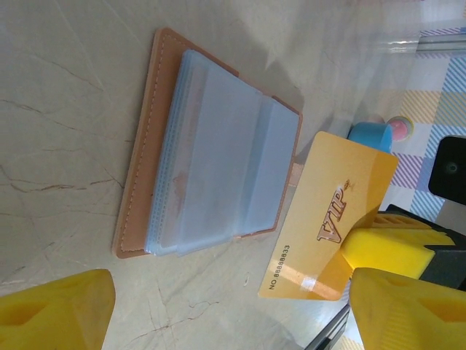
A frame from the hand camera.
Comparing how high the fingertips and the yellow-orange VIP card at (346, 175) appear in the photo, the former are lower.
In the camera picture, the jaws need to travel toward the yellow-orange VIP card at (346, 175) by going up.
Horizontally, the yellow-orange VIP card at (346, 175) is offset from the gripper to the right.
